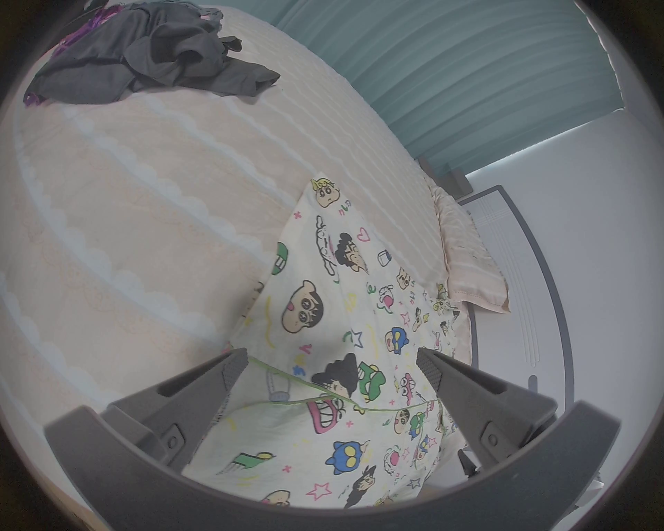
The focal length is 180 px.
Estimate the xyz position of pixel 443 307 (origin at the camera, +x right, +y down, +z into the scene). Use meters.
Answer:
(0.270, 0.100, 0.383)

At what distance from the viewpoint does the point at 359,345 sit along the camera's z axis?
186 mm

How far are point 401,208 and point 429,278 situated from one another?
7.59 inches

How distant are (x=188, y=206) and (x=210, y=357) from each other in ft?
0.38

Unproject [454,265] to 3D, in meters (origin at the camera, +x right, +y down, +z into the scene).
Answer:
(0.455, -0.001, 0.582)

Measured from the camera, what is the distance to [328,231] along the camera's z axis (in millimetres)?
204

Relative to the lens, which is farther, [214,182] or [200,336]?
[214,182]

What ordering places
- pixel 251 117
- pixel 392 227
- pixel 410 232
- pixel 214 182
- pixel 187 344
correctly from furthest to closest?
pixel 410 232 > pixel 392 227 > pixel 251 117 > pixel 214 182 > pixel 187 344

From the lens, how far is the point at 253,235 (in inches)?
5.96

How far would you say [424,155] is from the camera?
124.4 cm

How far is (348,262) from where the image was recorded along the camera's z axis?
21.3cm

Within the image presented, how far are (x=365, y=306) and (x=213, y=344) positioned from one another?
164 mm

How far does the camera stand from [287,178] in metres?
0.20

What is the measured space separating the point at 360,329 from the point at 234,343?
5.21 inches

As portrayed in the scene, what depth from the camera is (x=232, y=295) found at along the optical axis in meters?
0.13

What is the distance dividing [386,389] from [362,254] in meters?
0.18

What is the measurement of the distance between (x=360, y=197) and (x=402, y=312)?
0.21 m

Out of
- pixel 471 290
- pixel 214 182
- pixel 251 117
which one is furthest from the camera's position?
pixel 471 290

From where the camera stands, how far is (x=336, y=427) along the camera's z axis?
13.4cm

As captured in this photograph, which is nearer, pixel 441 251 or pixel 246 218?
pixel 246 218

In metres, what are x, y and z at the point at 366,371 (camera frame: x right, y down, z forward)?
(0.040, 0.117, 0.180)

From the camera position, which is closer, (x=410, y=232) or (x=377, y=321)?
(x=377, y=321)

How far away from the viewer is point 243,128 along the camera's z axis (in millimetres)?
173
